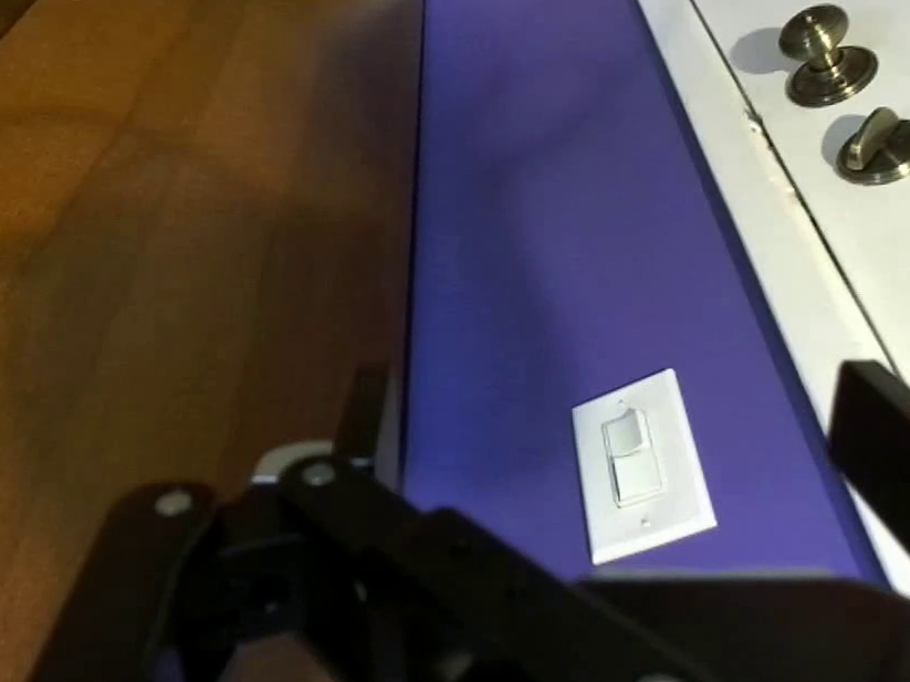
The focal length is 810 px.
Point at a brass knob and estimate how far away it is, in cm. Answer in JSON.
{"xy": [836, 72], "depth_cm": 64.5}
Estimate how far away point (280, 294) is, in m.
0.60
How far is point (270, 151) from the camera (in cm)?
68.7
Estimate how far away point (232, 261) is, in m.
0.57
